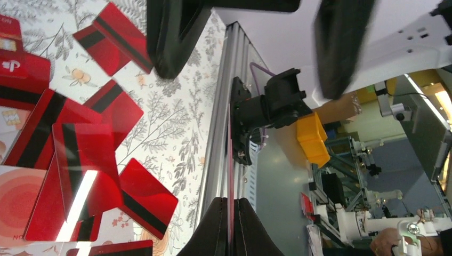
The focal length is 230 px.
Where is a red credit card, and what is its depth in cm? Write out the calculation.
Pixel: (91, 190)
Edge pixels: (80, 123), (95, 214)
Span in pixels = √((95 − 80)² + (214 − 123)²) = 92 px
Actual span ≈ 8.5 cm
Depth = focal length × actual span / span in pixels = 230 × 8.5 / 92 = 21.2 cm
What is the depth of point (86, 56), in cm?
24.2
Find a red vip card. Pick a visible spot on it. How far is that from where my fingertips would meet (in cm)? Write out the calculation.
Where the fingertips would meet: pixel (231, 210), depth ≈ 9.5 cm
Red vip card: pixel (150, 205), depth ≈ 25.9 cm
Forward = object depth − fingertip depth = 25.9 − 9.5 = 16.4 cm
Right of the fingertips ≈ -8.9 cm
Down from the fingertips ≈ 5.4 cm
Total distance = √(forward² + right² + down²) = √(16.4² + (-8.9)² + 5.4²) = 19.4 cm
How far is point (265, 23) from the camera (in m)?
0.646
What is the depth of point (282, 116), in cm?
41.0
